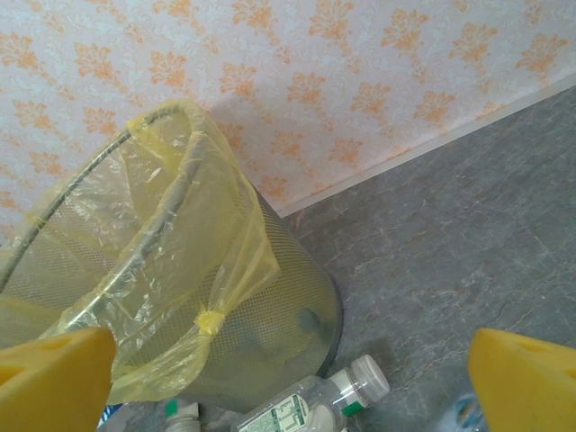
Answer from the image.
The correct sideways move for the gripper to line up with the small white bottle @ (x=317, y=404) is to the right.
Measured along the camera's axes, the move that sends the white label @ (x=286, y=416) to where the small white bottle @ (x=317, y=404) is comes to 3 cm right, 1 cm up and 0 cm forward.
